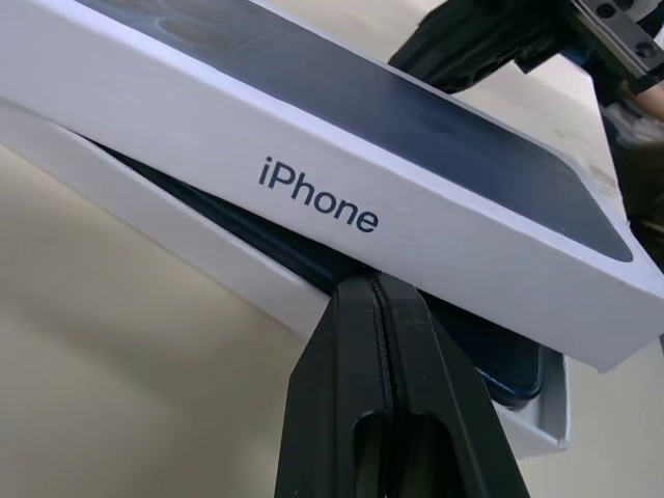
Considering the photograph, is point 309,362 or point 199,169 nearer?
point 309,362

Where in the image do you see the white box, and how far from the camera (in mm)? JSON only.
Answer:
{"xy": [198, 260], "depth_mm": 109}

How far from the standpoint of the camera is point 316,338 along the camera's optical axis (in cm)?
7.3

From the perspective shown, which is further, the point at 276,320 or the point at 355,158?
the point at 276,320

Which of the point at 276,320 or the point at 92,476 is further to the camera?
the point at 276,320

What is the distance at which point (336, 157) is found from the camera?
86 millimetres

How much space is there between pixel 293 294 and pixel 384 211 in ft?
0.108

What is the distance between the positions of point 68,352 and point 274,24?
12.1 cm

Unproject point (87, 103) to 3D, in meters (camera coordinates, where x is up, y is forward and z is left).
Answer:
(0.035, 0.094, 0.057)

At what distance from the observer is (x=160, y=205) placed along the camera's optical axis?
0.105 m

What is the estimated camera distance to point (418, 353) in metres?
0.064

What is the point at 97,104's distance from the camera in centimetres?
9.3

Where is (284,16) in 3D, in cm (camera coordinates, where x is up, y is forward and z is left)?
(9.1, 15.5, 1.9)

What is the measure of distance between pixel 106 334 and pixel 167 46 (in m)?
0.066

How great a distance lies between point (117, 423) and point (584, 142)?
14.69 inches

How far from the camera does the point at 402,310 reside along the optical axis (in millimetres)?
75

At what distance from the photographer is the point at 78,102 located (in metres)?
0.094

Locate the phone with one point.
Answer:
[498, 358]

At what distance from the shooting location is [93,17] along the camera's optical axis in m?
0.086
